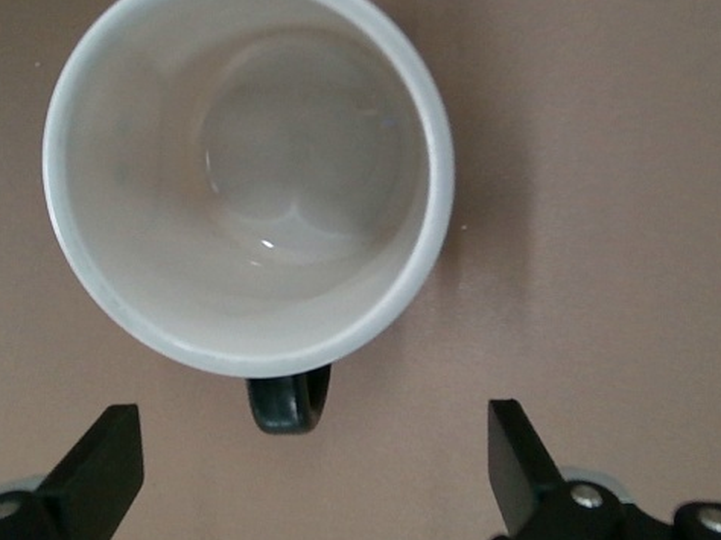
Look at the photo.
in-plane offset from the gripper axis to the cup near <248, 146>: Left: 2.8 cm, up: 7.1 cm.
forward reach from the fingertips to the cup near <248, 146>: 6.5 cm.
